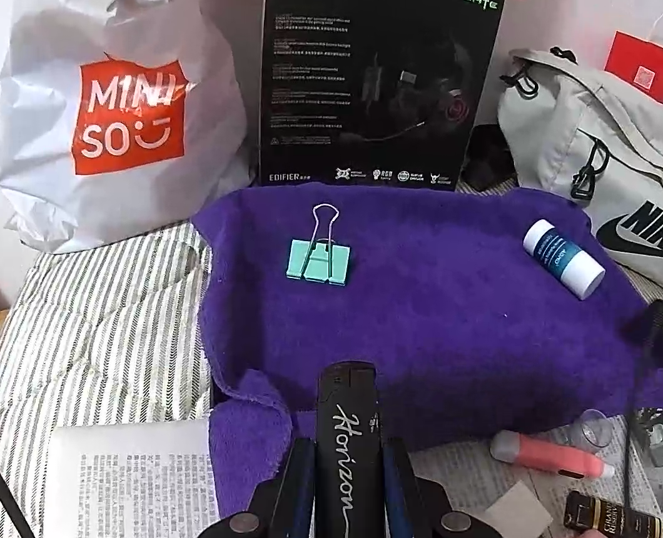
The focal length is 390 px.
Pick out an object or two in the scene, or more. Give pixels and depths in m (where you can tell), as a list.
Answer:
- black lighter (346, 480): 0.100 m
- black headset box (373, 80): 0.319 m
- purple towel (446, 342): 0.237 m
- teal binder clip (319, 260): 0.270 m
- dark gold-labelled bottle (612, 520): 0.136 m
- clear cap (595, 427)

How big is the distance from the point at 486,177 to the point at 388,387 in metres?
0.329

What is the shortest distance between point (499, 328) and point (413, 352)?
0.236ft

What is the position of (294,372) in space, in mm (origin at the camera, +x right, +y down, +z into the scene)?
(-21, 58, 212)

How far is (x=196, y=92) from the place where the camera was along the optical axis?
235 millimetres

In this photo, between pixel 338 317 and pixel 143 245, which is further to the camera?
pixel 143 245

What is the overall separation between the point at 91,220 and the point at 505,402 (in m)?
0.338

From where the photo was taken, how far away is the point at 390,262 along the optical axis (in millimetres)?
295

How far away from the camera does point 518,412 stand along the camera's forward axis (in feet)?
0.648

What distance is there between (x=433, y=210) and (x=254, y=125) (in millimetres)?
186

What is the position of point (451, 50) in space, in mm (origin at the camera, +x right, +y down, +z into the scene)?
(105, -209, 304)

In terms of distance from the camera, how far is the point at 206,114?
0.265 metres

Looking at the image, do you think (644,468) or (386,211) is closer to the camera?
(644,468)

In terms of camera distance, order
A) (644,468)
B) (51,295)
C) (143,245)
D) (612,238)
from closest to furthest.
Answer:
(644,468) < (51,295) < (143,245) < (612,238)

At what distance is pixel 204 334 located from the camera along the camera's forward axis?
0.621 feet

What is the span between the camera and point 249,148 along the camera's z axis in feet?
1.190

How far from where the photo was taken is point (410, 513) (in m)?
0.072

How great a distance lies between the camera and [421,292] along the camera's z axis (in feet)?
0.891
